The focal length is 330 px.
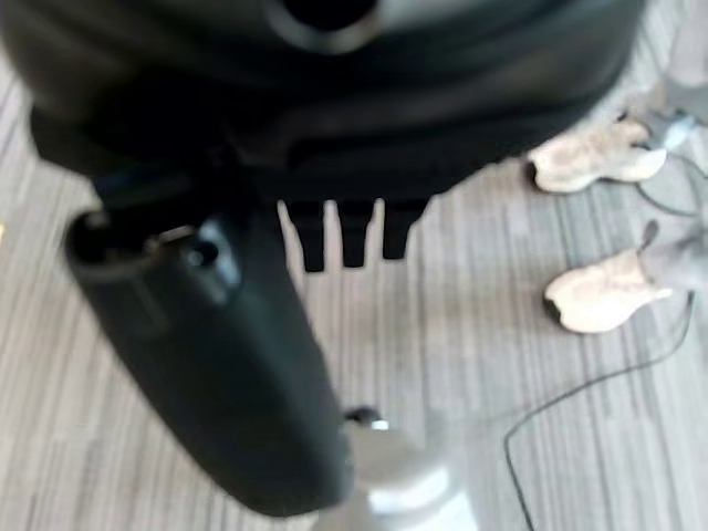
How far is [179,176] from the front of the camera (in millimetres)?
67

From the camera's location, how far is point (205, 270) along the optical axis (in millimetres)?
69

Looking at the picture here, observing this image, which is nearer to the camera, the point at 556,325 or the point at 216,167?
the point at 216,167

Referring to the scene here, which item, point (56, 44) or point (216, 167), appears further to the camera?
point (216, 167)

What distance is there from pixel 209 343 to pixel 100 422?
67.8cm

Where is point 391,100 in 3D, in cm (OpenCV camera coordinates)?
(0.6, -2.7, 5.2)

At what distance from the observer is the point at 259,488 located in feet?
0.33

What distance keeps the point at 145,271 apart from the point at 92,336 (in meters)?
0.71

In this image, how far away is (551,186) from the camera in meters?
0.68

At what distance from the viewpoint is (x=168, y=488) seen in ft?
1.76

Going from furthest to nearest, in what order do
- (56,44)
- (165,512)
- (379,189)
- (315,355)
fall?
(165,512) → (315,355) → (379,189) → (56,44)

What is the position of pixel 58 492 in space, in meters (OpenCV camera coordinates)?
(-0.490, 0.359, 0.545)

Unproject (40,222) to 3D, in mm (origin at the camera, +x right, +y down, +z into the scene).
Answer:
(-652, -113, 693)

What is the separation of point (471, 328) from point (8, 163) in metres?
1.07

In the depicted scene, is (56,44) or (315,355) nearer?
(56,44)

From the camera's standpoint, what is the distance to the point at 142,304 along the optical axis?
68 millimetres

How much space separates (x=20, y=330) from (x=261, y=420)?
2.658 ft

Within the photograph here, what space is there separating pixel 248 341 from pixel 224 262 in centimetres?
2.0

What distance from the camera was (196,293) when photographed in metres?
0.07

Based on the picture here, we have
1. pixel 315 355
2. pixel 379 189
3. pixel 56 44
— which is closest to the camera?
pixel 56 44

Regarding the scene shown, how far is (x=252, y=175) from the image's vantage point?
6.2cm

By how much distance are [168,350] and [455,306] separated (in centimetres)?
59.1

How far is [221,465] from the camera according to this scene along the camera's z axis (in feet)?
0.31
